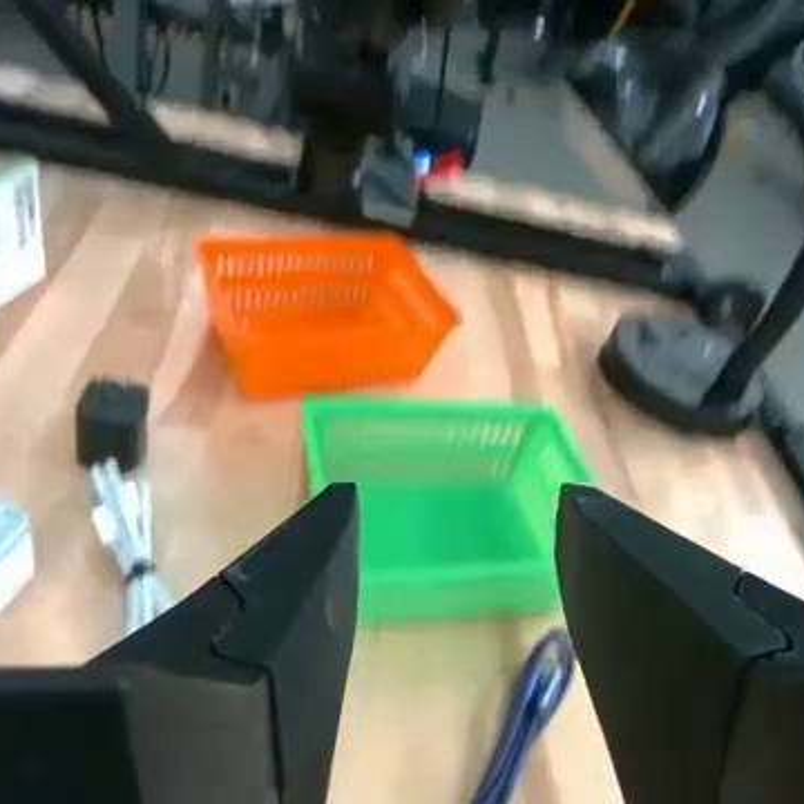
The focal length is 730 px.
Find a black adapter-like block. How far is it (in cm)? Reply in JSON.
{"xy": [110, 412], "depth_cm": 37.0}
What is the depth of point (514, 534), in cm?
42.1
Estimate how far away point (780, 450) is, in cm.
54.7
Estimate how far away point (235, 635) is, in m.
0.062
